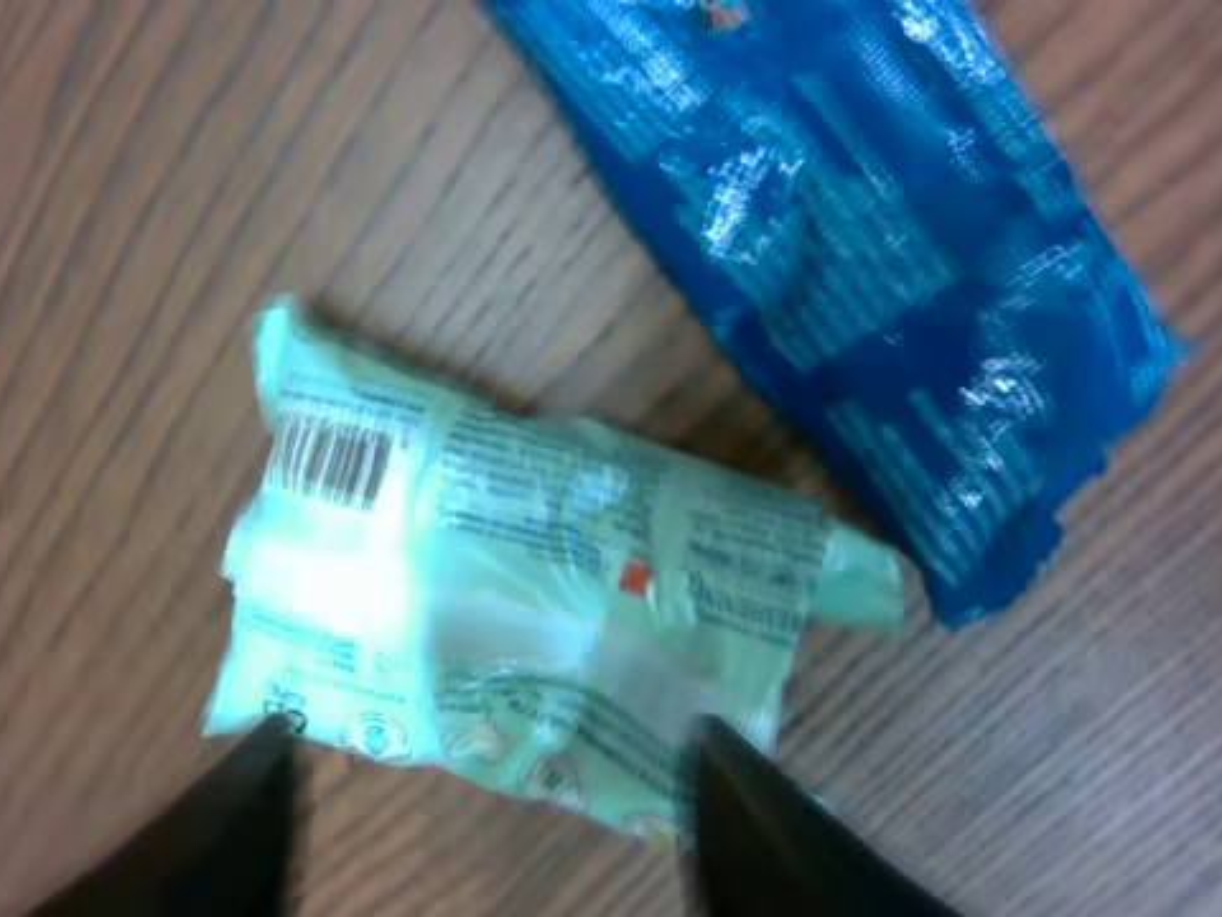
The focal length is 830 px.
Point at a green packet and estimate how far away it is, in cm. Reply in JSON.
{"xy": [528, 587], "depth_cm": 14.2}
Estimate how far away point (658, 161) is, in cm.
14.1
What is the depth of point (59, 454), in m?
0.189
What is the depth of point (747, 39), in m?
0.133
